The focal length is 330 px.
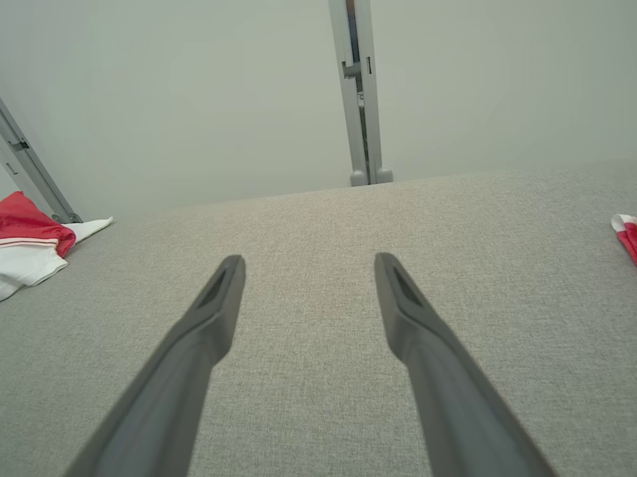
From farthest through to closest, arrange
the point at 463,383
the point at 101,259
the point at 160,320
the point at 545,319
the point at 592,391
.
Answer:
1. the point at 101,259
2. the point at 160,320
3. the point at 545,319
4. the point at 592,391
5. the point at 463,383

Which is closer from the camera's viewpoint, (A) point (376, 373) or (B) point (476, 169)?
(A) point (376, 373)

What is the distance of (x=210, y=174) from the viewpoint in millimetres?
938

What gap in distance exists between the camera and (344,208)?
1.502ft

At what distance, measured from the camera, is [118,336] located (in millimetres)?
325

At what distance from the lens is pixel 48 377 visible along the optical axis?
30.0cm

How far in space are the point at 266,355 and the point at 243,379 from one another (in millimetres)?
27

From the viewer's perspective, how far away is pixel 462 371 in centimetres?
6.9

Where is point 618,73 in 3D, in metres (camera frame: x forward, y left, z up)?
(0.678, -0.622, 0.343)

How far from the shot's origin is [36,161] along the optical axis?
0.956m

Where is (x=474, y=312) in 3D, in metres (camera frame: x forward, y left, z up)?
(0.277, -0.128, -0.061)

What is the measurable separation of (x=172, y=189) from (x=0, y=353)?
708 mm

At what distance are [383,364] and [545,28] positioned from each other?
0.773 meters

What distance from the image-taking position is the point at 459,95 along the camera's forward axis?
2.464 ft

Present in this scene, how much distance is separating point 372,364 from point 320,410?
52 millimetres

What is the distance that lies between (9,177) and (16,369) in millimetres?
822

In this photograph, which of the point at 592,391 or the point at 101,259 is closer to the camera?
the point at 592,391

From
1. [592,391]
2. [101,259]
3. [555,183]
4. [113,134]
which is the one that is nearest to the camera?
[592,391]

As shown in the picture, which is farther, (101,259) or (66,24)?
(66,24)

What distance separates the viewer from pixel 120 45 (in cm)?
75.9

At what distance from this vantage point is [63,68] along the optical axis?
2.628 ft

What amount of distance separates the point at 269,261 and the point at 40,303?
12.47 inches

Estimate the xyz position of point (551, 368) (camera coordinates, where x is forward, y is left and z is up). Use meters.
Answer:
(0.232, -0.161, -0.091)
